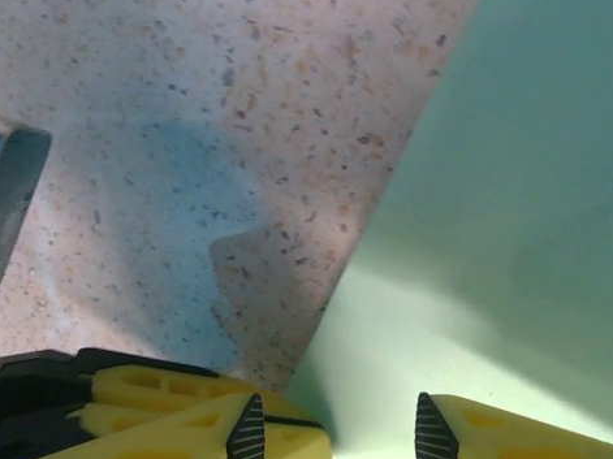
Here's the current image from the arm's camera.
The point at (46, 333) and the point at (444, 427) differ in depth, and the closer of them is the point at (444, 427).
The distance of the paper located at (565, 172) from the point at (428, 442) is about 2.1 inches.
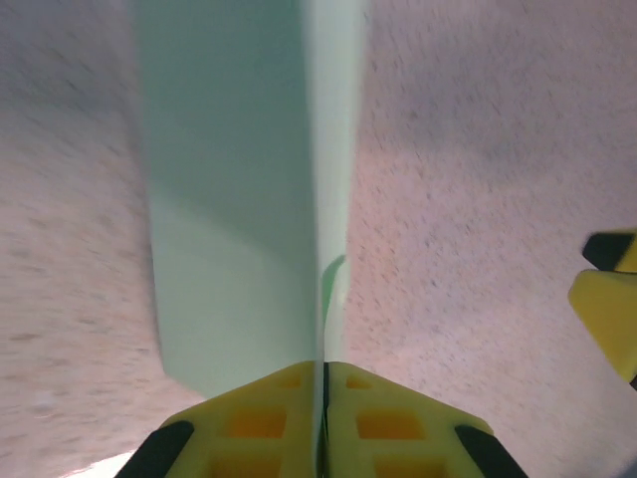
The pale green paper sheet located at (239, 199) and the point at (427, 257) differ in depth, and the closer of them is the pale green paper sheet located at (239, 199).
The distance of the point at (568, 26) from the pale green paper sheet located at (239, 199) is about 15.6 inches.
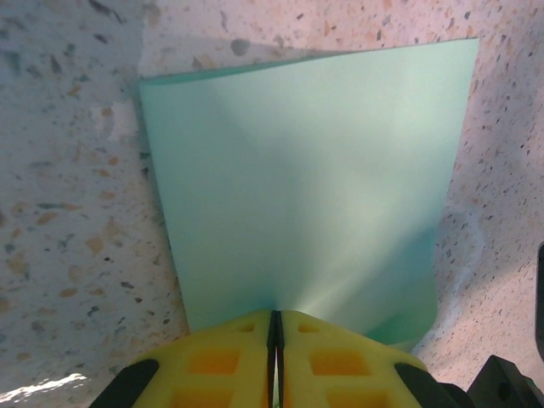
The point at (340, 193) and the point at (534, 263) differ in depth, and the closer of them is the point at (340, 193).
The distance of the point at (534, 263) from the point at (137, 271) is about 9.6 inches.
